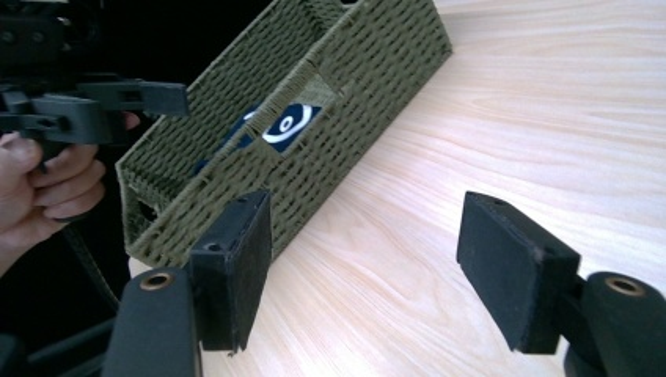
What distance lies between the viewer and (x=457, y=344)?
8.51 inches

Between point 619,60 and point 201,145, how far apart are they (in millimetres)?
502

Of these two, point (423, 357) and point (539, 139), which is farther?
point (539, 139)

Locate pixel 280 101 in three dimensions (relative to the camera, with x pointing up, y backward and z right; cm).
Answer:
(7.8, -30.7, -4.7)

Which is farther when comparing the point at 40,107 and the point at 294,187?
the point at 294,187

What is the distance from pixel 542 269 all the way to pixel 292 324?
0.268m

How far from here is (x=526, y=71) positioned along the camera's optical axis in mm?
317

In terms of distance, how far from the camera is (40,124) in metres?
0.185

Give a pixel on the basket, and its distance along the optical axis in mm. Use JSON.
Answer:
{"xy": [377, 63], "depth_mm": 348}

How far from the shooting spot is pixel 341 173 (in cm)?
36.8

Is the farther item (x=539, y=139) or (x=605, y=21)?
(x=605, y=21)

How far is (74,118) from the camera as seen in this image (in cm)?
18.1

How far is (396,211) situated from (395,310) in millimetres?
89

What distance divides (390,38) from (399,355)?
29.2 cm

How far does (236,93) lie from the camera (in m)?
0.531

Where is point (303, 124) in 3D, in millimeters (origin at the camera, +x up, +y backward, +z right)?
(68, -365, -30)

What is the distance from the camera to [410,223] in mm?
291

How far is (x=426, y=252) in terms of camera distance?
26.7 cm
